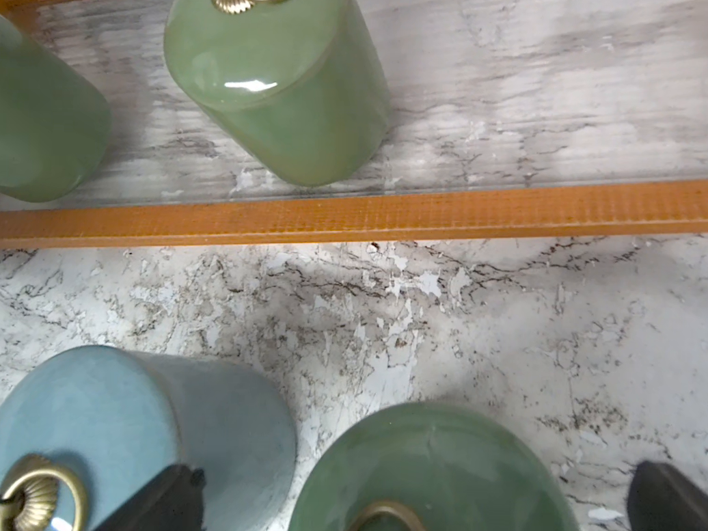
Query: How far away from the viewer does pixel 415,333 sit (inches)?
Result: 8.5 inches
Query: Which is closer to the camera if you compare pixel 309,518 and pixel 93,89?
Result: Pixel 309,518
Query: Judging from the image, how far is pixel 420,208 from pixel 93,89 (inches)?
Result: 8.0 inches
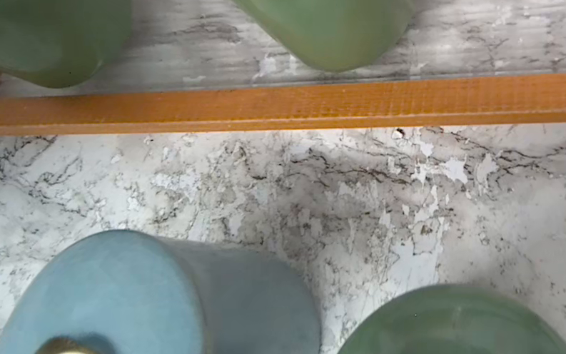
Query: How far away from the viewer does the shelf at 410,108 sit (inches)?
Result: 8.1 inches
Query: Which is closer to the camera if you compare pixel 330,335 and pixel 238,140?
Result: Pixel 330,335
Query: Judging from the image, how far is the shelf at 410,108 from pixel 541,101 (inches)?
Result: 2.3 inches
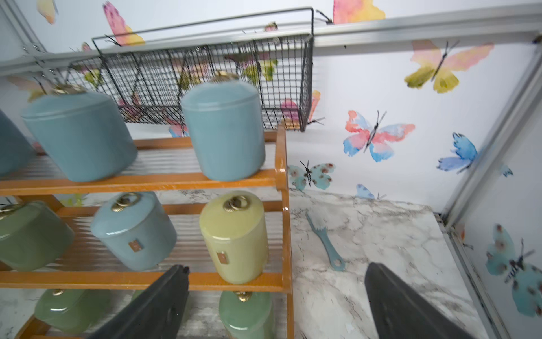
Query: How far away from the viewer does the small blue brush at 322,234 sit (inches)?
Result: 18.7 inches
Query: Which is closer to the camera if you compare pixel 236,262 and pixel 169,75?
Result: Pixel 236,262
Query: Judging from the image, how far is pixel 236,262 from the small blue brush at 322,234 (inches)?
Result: 12.1 inches
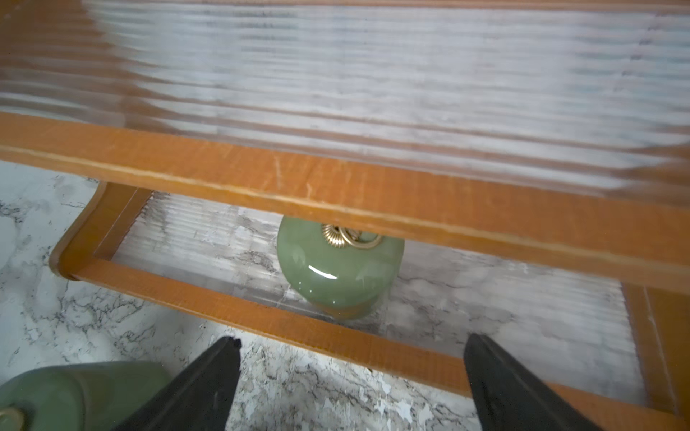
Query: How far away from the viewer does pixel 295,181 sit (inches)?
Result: 3.0 inches
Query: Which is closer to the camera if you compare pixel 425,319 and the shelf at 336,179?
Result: The shelf at 336,179
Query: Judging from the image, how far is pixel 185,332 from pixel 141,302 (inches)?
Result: 2.2 inches
